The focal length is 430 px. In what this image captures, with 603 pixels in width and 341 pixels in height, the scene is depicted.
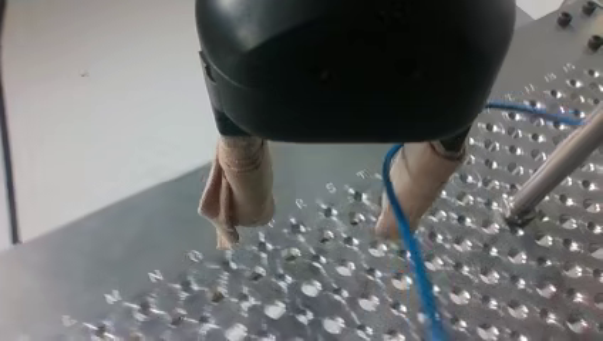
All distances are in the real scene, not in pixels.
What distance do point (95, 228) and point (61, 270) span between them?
0.025 meters

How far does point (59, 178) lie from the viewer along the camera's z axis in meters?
0.241

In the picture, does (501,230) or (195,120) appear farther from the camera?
(195,120)

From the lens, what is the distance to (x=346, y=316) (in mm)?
204

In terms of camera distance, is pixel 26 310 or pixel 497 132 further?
pixel 497 132

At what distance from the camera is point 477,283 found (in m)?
0.217

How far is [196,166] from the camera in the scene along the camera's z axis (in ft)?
0.804

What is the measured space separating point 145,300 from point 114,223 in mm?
46

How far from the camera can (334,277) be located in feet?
0.701

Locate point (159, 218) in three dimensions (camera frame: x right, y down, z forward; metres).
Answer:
(-0.076, 0.018, 0.226)

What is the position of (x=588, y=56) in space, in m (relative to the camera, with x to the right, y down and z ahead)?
(0.204, -0.093, 0.313)

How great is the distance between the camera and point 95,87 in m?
0.275

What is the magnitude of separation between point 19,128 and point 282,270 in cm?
18.1

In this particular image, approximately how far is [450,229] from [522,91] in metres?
0.124

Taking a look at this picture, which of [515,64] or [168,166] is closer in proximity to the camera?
[168,166]

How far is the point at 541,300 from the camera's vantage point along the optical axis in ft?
0.700

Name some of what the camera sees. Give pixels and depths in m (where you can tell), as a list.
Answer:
- blue cable [414,262]
- metal post [555,171]: 0.202 m

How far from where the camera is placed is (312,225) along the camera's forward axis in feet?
0.751
